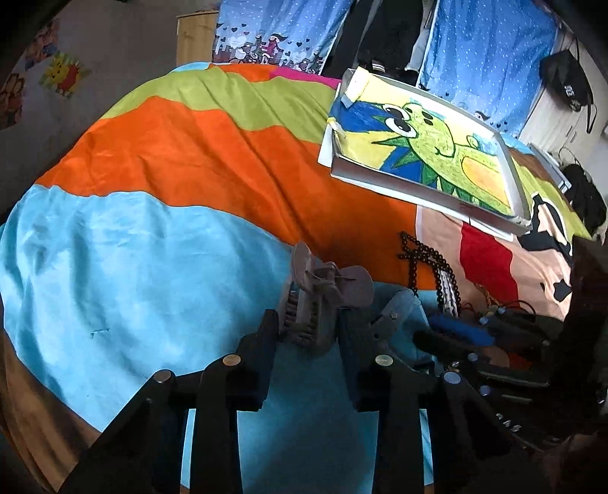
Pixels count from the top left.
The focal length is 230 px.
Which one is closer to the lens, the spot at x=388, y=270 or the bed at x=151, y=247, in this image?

The bed at x=151, y=247

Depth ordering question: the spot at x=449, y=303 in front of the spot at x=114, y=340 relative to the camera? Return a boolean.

False

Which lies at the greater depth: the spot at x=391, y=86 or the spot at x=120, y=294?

The spot at x=391, y=86

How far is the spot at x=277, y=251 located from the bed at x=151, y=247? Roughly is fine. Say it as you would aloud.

Ten centimetres

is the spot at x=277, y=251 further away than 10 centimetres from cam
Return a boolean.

True

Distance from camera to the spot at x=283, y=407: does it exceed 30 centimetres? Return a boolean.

False

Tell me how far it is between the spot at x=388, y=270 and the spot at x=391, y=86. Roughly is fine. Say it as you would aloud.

Thirty-five centimetres

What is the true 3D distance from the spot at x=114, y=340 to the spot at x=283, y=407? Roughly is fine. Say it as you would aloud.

Twelve centimetres

